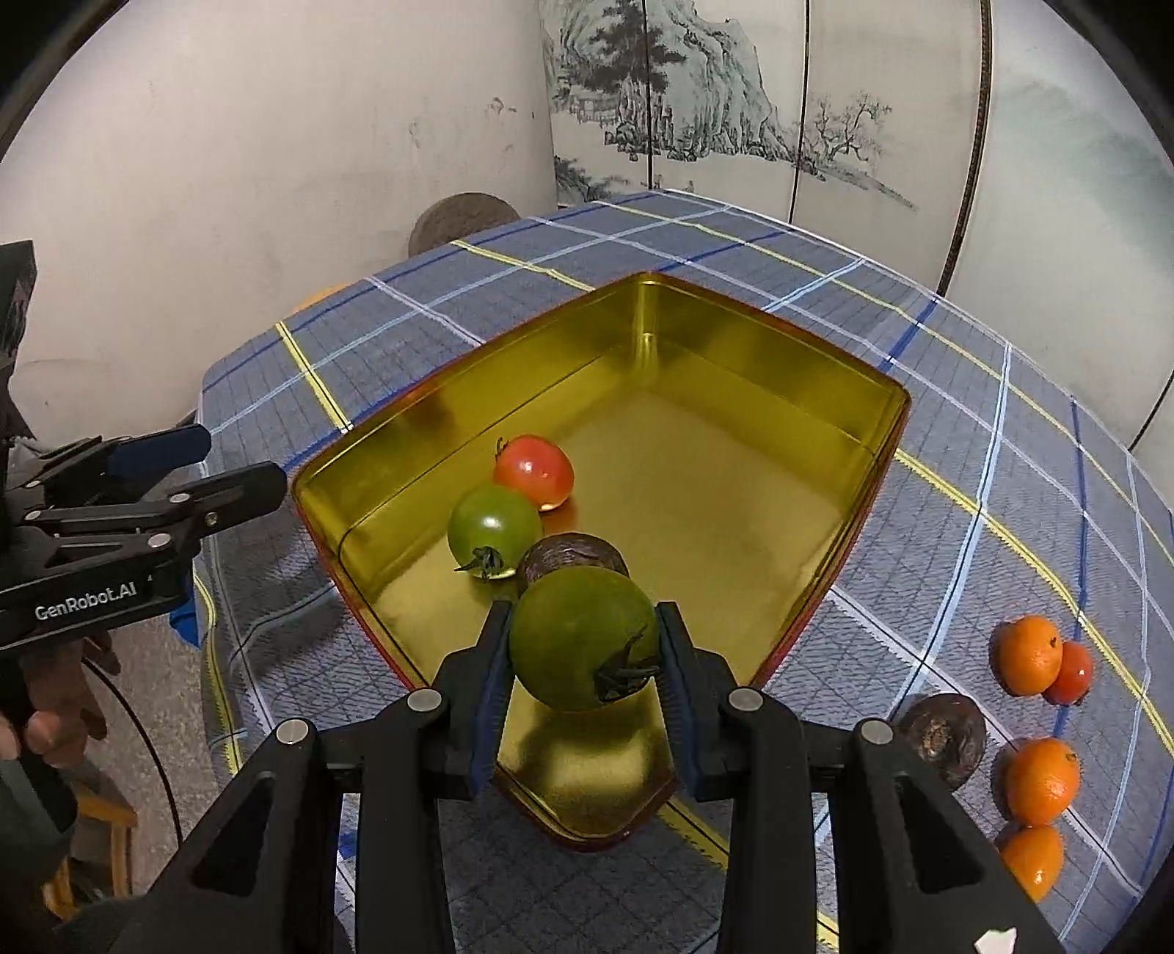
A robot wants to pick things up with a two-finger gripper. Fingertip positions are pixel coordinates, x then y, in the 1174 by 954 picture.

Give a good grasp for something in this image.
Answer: [[790, 514], [878, 603]]

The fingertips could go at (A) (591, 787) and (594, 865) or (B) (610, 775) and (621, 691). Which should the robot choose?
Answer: A

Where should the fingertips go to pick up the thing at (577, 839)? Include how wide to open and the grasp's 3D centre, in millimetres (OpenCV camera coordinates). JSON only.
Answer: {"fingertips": [[586, 771], [586, 874]], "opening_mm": 34, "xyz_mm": [1, 95, 108]}

